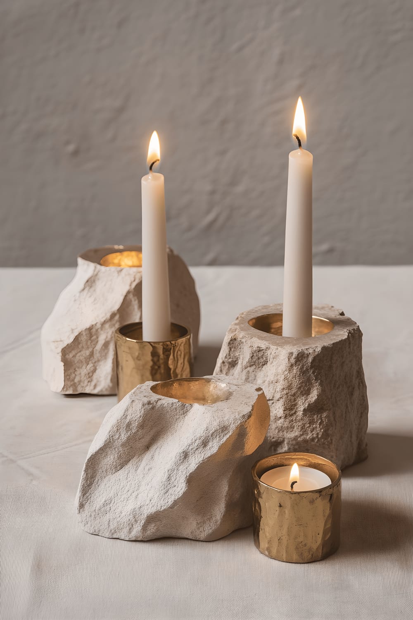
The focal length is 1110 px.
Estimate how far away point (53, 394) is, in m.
0.91
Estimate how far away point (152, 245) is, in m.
0.83
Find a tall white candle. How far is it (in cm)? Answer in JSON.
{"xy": [299, 237], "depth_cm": 76.7}
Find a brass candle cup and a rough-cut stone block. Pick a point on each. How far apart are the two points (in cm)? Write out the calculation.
Brass candle cup: at (297, 513), depth: about 64.8 cm
Rough-cut stone block: at (176, 462), depth: about 66.5 cm
Offset across the image: about 7.6 cm
Depth offset = 66.5 - 64.8 = 1.7 cm
Total distance = sqrt(offset across the image^2 + depth offset^2) = sqrt(7.6^2 + 1.7^2) = 7.8 cm
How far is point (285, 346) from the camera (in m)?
0.74
